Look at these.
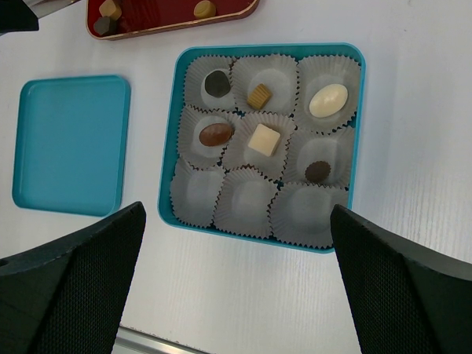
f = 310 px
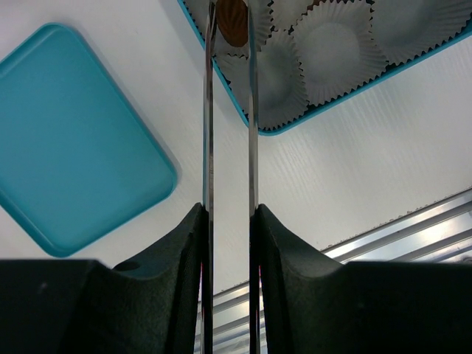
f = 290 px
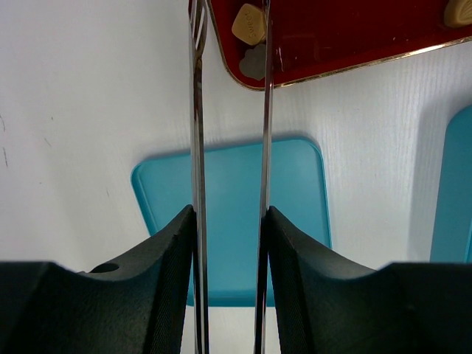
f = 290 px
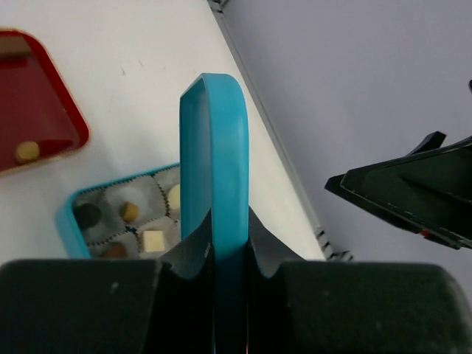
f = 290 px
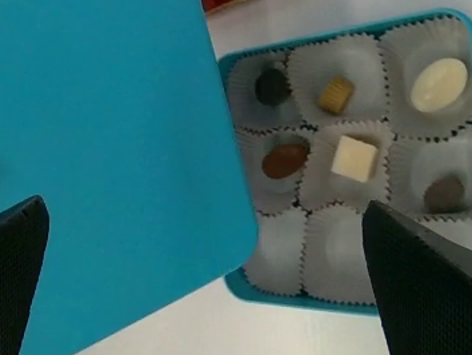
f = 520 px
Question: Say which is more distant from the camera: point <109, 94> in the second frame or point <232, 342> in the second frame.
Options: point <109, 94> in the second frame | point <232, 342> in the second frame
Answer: point <232, 342> in the second frame

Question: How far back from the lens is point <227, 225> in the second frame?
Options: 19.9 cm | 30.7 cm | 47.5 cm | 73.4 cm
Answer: 30.7 cm

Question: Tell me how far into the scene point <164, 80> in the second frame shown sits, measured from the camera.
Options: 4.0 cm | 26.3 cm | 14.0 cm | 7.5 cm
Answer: 26.3 cm

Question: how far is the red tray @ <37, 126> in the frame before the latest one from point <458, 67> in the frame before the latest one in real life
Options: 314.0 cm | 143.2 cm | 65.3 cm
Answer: 65.3 cm

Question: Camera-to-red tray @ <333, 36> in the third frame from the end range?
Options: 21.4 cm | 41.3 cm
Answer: 21.4 cm

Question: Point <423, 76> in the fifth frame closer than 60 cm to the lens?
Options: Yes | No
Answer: Yes

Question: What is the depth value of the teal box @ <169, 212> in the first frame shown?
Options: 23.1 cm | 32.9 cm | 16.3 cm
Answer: 32.9 cm

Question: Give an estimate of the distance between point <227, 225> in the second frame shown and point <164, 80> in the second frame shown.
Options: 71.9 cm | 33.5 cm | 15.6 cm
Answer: 15.6 cm

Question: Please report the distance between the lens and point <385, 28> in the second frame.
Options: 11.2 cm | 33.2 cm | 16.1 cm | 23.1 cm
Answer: 23.1 cm

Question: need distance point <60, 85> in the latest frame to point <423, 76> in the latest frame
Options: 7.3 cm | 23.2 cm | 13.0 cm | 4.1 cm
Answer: 23.2 cm

